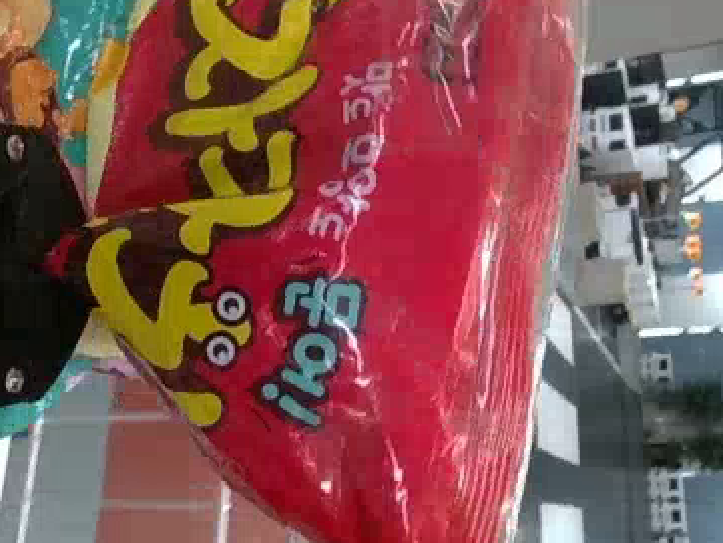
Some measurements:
**Where along the depth axis is the point at (x=651, y=19), counting from the camera? Roughly is fine.**
7 ft

**How far off is the point at (x=533, y=525) from whoever took this picture? Roughly is fine.**
16 ft

**Looking at this photo, what's the depth of the point at (x=679, y=1)? Roughly is fine.**
6 ft

**Which of these is closer to the viewer: the point at (x=65, y=204) or the point at (x=633, y=7)?**
the point at (x=65, y=204)

**What's the straight distance from the point at (x=21, y=179) over to the point at (x=651, y=19)? Roughly is fine.**
7 ft

